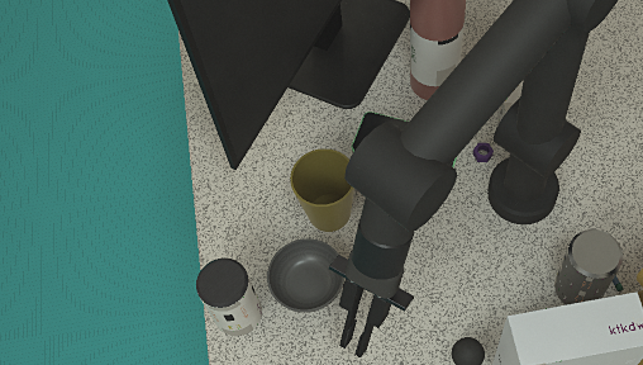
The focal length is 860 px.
<question>Looking at this photo, what's the depth of the cup at pixel x=322, y=188? Report lengths in meters. Digits only.</question>
<answer>1.237</answer>
<question>What's the distance to the monitor at pixel x=285, y=0 from the camera position? Report lengths in meters. Digits only.</question>
<answer>1.122</answer>
<question>What's the distance from my viewpoint to the bottle at pixel x=436, y=20? Report lengths in meters. Digits only.</question>
<answer>1.147</answer>
<question>What distance is there between the bottle at pixel x=436, y=20 and the cup at pixel x=322, y=188? Report lengths in meters. Digits only.</question>
<answer>0.285</answer>
